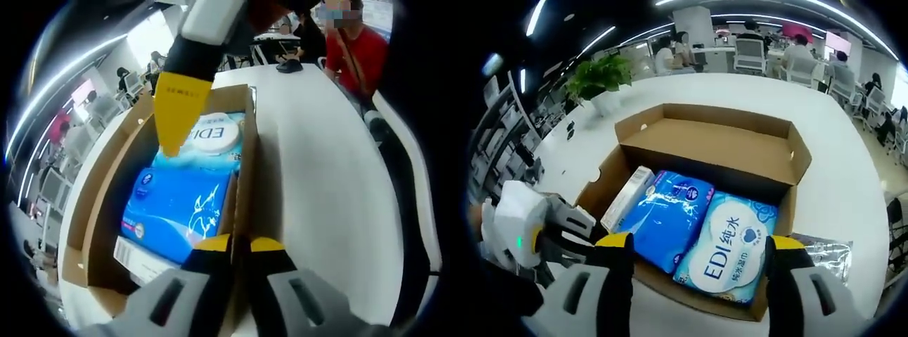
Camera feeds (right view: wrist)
[request] Who's closer to the camera, the potted plant at pixel (x=601, y=77) or the slim white carton at pixel (x=627, y=196)?
[reply] slim white carton
[request] i need the depth for the paler EDI wipes pack at pixel (x=729, y=253)
Report lengths in cm. Digits only.
[reply] 13.9
[request] Report the depth difference of the spot at pixel (x=810, y=147) with respect to the spot at pixel (x=797, y=145). Report lengths in cm. Digits only.
[reply] 11.3
[request] Is it the case that the spot at pixel (x=679, y=274) is closer to the camera than the spot at pixel (x=743, y=69)? (Y/N)
[reply] Y
[request] please estimate depth for the spot at pixel (x=657, y=94)
Report lengths in cm. Digits only.
[reply] 66.3
[request] does the spot at pixel (x=733, y=118) sit further than 60cm away from the lens
(Y/N)
[reply] N
[request] In this picture, how far from the camera is the spot at pixel (x=798, y=258)? Report lengths in cm. Digits only.
[reply] 6.4
[request] Give an estimate of the distance between the paler EDI wipes pack at pixel (x=729, y=253) and the potted plant at pixel (x=601, y=77). Report lengths in cm. Digits only.
[reply] 74.0
